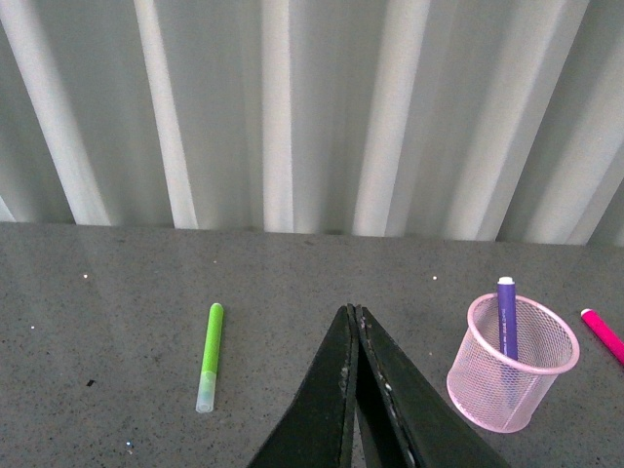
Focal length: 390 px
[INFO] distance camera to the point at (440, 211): 26 inches
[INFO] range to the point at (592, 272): 23 inches
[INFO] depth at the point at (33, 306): 18 inches
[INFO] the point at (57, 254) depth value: 22 inches
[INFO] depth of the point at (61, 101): 20 inches
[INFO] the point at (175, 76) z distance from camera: 19 inches
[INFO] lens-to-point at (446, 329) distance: 18 inches
